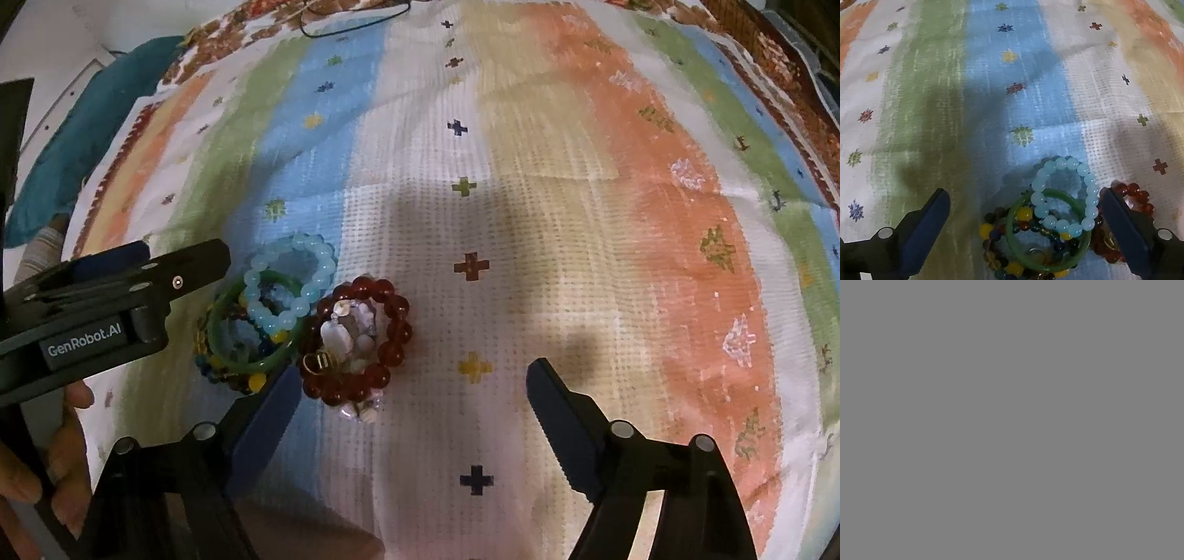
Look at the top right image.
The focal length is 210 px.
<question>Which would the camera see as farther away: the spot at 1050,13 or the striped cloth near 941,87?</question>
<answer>The spot at 1050,13.</answer>
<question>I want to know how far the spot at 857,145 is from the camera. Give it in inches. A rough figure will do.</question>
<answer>8 inches.</answer>
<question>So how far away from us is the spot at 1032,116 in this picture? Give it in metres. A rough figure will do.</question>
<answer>0.21 metres.</answer>
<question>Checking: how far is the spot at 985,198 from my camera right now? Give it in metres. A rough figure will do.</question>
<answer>0.18 metres.</answer>
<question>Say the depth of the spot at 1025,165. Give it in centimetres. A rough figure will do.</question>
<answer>19 centimetres.</answer>
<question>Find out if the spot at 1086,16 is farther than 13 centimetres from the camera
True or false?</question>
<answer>True.</answer>
